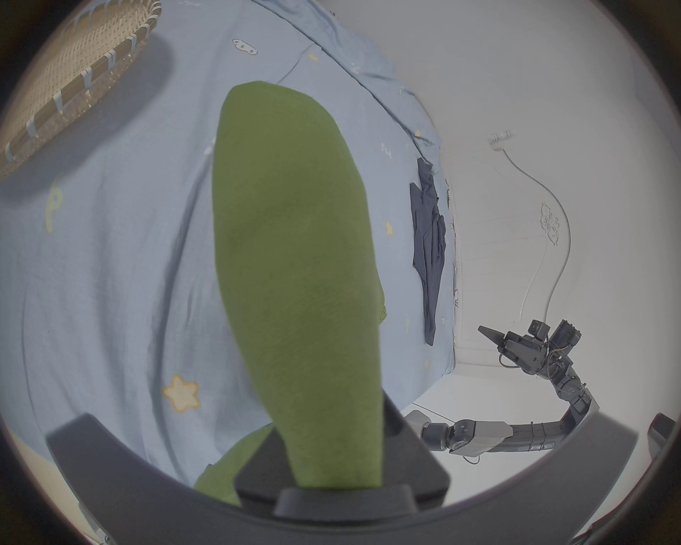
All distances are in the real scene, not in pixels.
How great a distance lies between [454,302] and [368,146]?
2.654 feet

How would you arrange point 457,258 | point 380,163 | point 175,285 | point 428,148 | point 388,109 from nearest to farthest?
1. point 175,285
2. point 380,163
3. point 388,109
4. point 428,148
5. point 457,258

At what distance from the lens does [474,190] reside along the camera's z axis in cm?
89.0

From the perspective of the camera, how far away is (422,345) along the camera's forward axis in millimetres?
500

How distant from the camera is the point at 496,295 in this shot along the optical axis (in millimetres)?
714

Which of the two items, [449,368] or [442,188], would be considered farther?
[442,188]

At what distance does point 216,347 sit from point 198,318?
3.2cm

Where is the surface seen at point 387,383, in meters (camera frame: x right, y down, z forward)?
(0.101, 0.239, 0.354)

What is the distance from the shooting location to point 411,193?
53.0 cm

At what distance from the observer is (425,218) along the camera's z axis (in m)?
0.57

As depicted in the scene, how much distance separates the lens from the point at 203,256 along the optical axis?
0.15 m

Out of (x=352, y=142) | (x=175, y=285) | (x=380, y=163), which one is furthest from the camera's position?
(x=380, y=163)

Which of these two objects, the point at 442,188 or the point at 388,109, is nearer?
the point at 388,109

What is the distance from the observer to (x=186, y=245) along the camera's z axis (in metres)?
0.14

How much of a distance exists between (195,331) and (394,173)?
1.782 ft

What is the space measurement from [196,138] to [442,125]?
1.87 m

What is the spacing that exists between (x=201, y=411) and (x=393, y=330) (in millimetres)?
359

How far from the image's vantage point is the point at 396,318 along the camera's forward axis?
1.280 feet

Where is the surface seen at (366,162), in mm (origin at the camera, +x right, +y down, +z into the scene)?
(57, -239, 361)

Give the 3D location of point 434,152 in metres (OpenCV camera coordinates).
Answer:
(0.444, -0.570, 0.715)

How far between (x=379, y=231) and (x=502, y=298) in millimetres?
786

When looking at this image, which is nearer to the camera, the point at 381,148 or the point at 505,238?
the point at 381,148

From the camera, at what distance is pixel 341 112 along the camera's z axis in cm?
31.7
